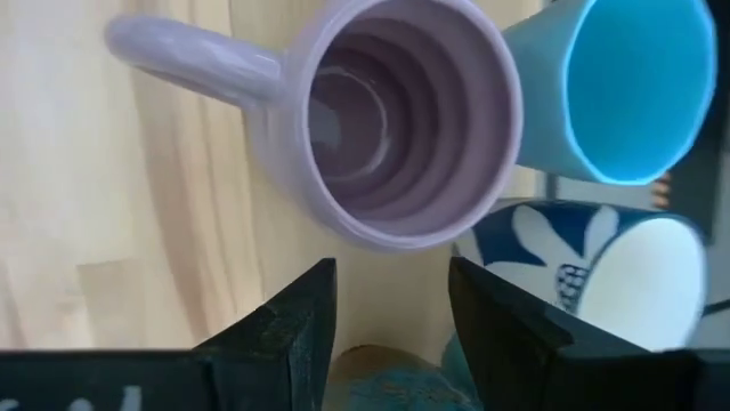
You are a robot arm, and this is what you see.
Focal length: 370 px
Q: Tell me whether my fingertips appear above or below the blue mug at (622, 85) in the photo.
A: below
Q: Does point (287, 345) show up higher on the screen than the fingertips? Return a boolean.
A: false
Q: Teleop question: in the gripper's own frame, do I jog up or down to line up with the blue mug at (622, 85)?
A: up
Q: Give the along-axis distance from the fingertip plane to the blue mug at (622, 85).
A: 10.4 cm
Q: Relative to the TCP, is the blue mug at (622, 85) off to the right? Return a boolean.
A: true
